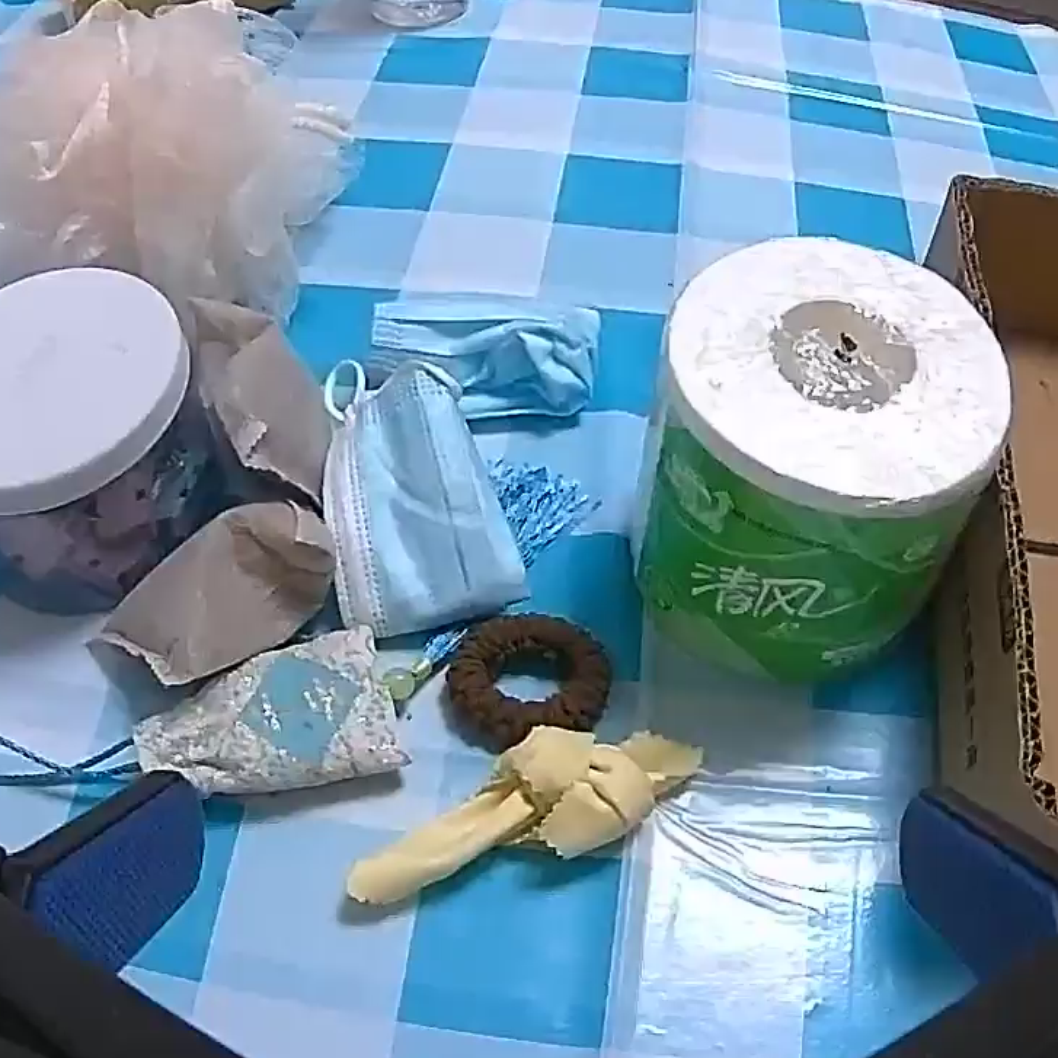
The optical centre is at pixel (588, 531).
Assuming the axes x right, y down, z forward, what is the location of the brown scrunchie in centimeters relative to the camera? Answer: (-2.0, 3.3, 32.2)
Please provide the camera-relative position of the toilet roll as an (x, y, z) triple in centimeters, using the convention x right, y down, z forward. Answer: (6.8, -3.0, 26.6)
